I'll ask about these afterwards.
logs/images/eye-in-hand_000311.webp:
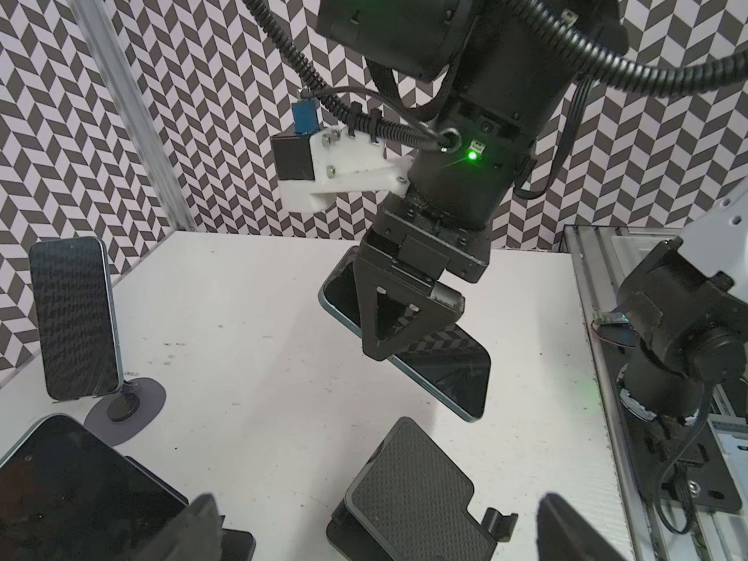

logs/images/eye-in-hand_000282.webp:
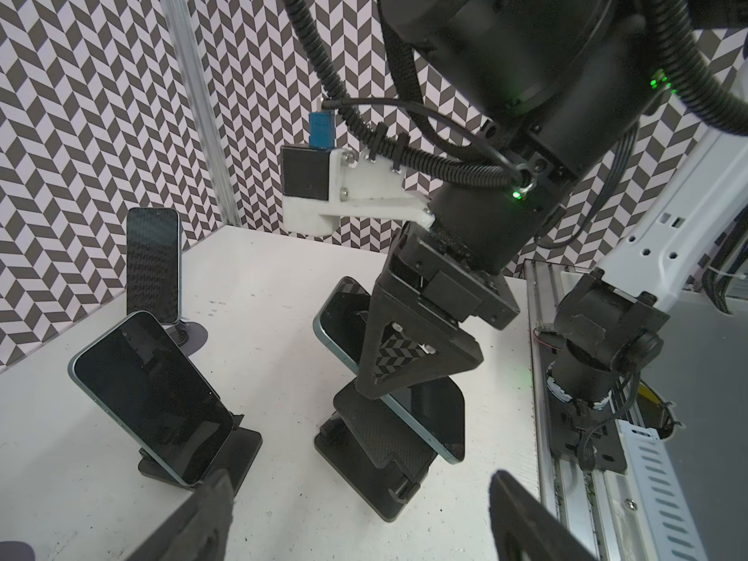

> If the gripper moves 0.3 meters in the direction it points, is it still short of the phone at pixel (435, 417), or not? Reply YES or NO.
NO
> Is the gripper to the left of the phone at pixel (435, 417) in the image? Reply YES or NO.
YES
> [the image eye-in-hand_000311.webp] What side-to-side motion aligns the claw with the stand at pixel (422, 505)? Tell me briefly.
0.035 meters right to line up with the stand at pixel (422, 505).
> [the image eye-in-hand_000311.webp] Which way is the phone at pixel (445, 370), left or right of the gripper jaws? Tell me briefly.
Right, no doubt.
